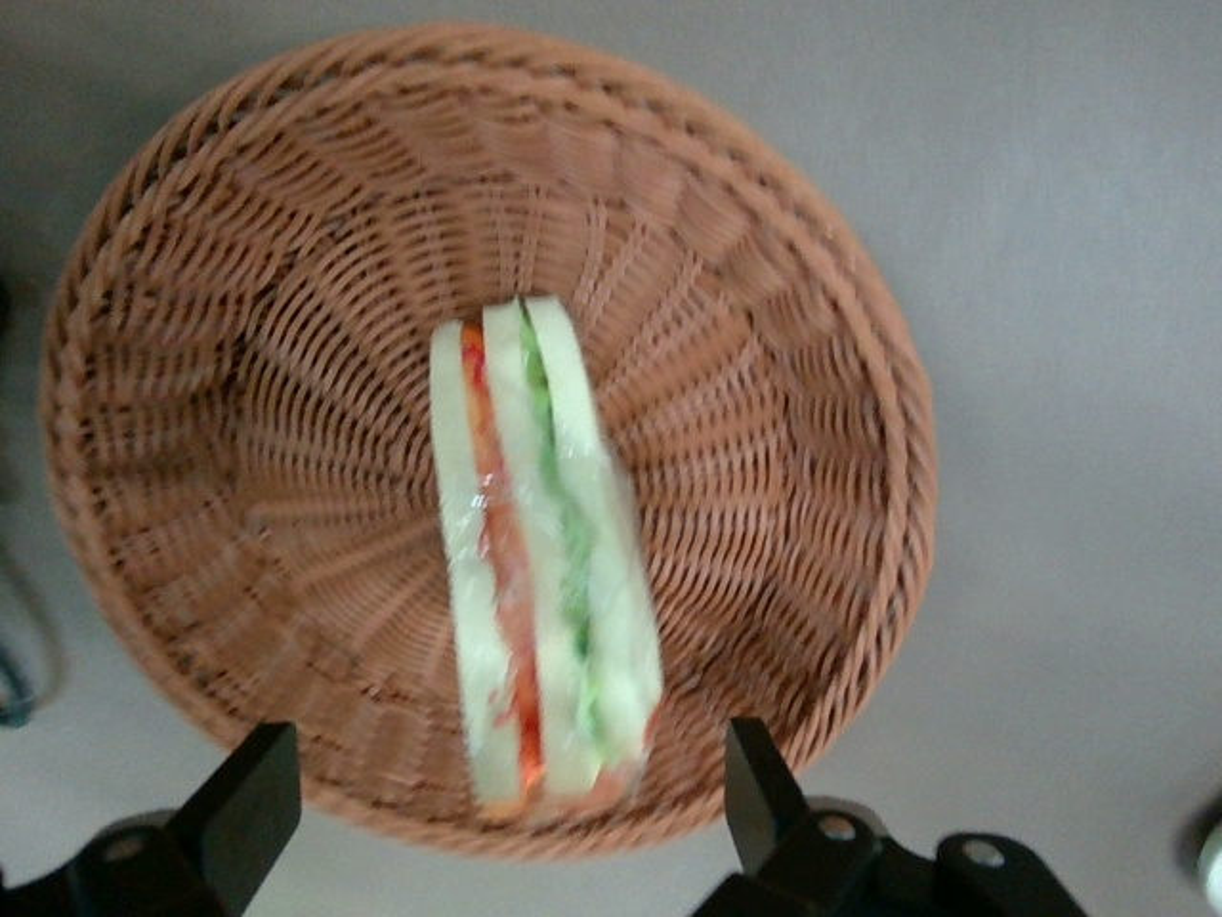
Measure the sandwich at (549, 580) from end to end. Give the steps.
Physical size ≈ 15.3 cm
Opposite edges: (518, 298), (574, 803)
Apparent size = sqrt((574 - 518)^2 + (803 - 298)^2) = 508 px
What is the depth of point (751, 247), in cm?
22.0
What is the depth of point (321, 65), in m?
0.194
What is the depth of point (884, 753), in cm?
33.4
